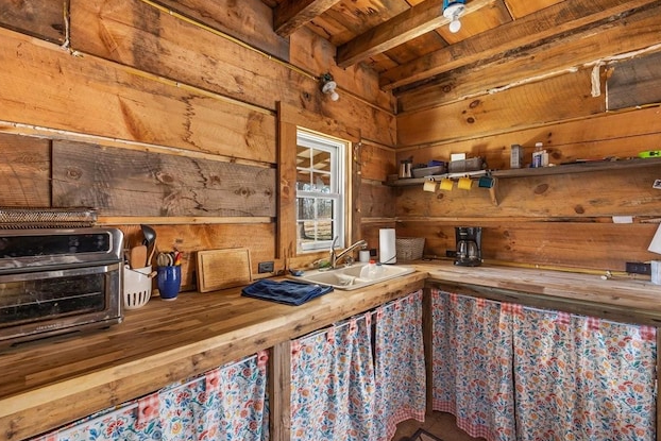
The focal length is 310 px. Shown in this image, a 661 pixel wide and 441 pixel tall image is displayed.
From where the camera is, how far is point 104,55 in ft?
4.49

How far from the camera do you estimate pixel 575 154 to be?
2.15 metres

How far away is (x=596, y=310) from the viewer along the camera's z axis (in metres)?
1.56

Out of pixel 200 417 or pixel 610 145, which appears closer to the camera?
pixel 200 417

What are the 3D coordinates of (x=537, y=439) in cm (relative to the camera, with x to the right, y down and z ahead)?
(113, 120, 172)

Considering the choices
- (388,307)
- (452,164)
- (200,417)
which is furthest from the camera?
(452,164)

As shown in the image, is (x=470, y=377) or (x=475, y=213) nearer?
(x=470, y=377)

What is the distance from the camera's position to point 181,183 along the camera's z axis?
1.60 metres

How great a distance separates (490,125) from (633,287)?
1.43 m

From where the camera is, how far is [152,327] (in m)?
1.11

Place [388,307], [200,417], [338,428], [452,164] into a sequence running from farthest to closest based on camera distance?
1. [452,164]
2. [388,307]
3. [338,428]
4. [200,417]

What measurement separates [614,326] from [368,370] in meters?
1.22

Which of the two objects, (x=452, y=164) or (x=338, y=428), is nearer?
(x=338, y=428)

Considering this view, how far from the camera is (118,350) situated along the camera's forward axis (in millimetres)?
929

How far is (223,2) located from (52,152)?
1.20 metres

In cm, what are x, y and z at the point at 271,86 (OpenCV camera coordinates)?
(-38, -85, 198)

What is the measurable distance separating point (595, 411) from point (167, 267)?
2173 mm

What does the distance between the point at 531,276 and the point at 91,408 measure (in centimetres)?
219

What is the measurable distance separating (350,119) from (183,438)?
225cm

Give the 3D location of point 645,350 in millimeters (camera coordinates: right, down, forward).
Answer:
(1445, 594, 1436)

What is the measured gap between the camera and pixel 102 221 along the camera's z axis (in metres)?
1.36

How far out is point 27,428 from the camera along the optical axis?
2.35 ft

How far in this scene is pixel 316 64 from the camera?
2.25 meters
